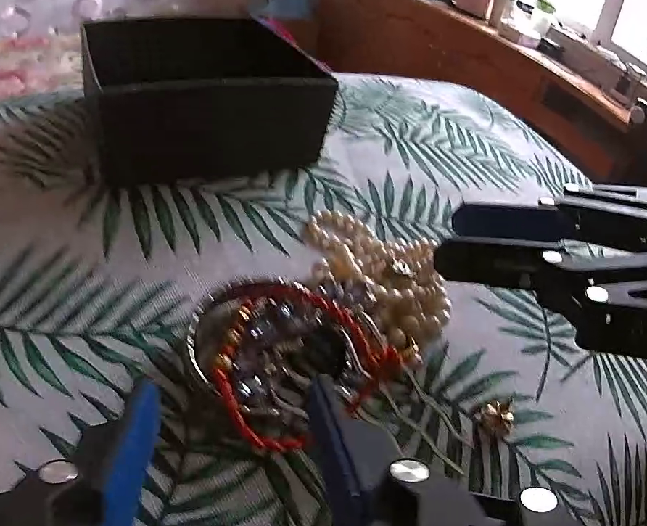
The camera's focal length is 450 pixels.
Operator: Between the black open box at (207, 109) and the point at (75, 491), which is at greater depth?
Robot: black open box at (207, 109)
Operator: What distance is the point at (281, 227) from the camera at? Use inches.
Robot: 8.6
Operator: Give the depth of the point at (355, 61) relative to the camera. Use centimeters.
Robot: 175.3
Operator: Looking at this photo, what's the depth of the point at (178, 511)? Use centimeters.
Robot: 11.5
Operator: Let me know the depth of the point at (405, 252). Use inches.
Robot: 8.0
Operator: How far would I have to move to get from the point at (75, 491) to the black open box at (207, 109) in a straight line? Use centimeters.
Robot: 18.0
